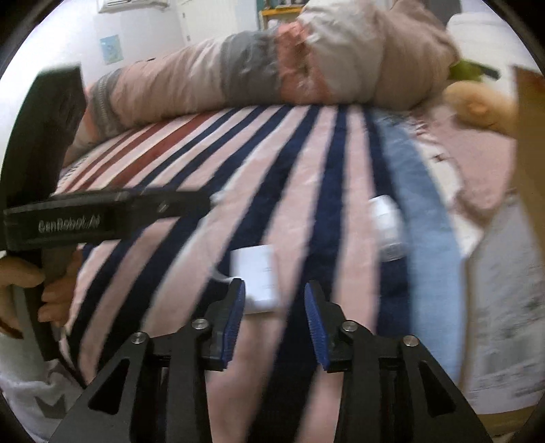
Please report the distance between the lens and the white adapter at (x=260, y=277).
I'd say 14.5 cm.
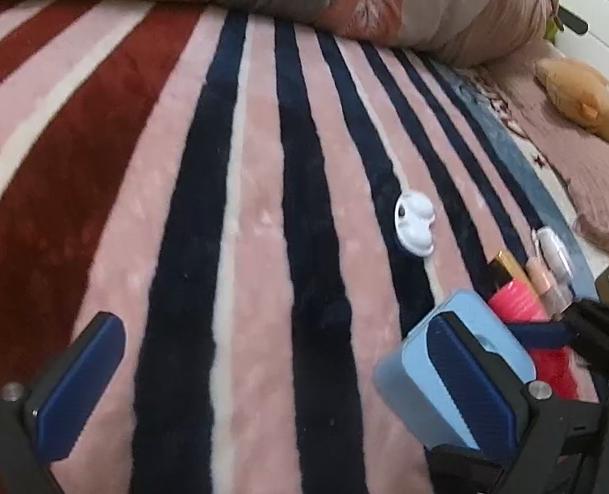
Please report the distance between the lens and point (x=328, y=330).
I'd say 18.5 cm.
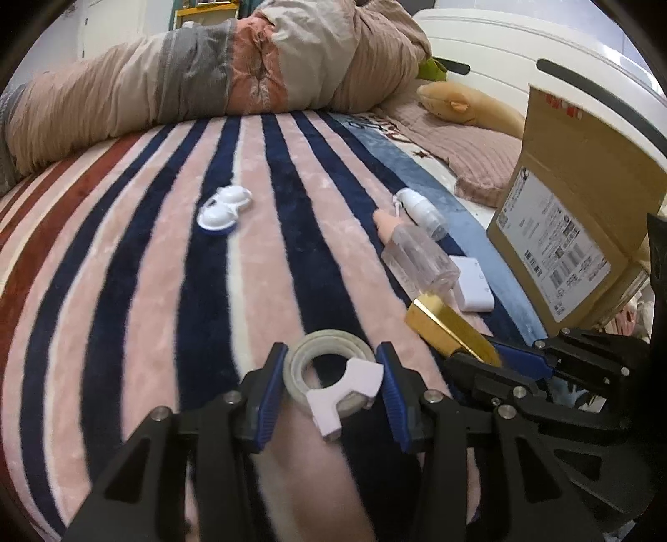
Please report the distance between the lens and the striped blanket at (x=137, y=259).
I'd say 14.9 cm.
